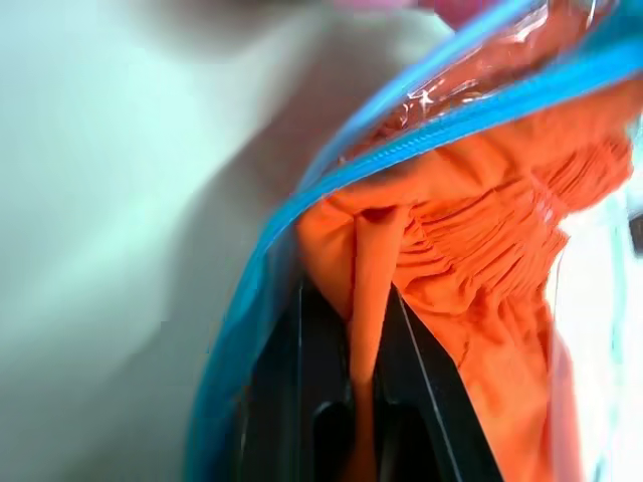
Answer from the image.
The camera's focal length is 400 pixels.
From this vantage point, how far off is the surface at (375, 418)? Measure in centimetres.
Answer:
6.1 centimetres
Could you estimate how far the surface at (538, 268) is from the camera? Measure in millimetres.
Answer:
151 millimetres
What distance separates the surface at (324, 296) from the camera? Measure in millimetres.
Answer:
71 millimetres
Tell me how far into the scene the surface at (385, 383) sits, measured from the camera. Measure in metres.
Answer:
0.061 metres
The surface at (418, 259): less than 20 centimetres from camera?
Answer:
yes
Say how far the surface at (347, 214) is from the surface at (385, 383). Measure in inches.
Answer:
1.2 inches
